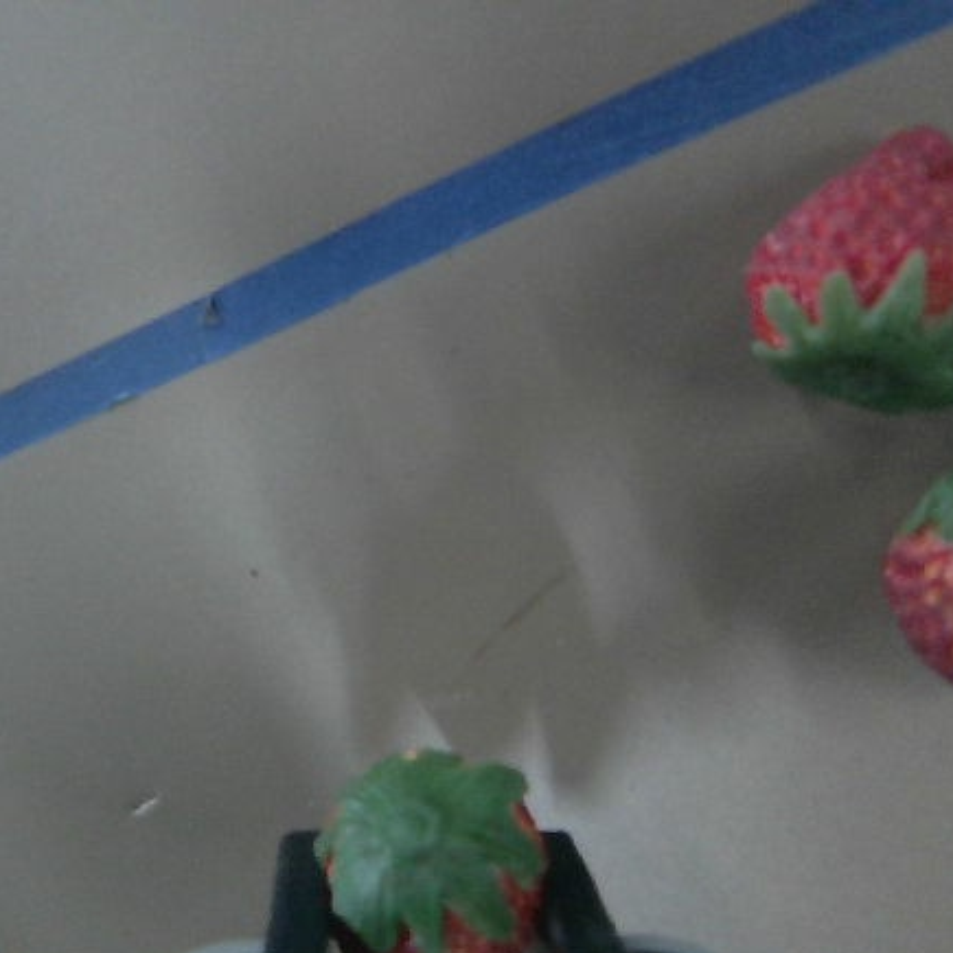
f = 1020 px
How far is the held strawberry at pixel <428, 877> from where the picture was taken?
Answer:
~0.13 m.
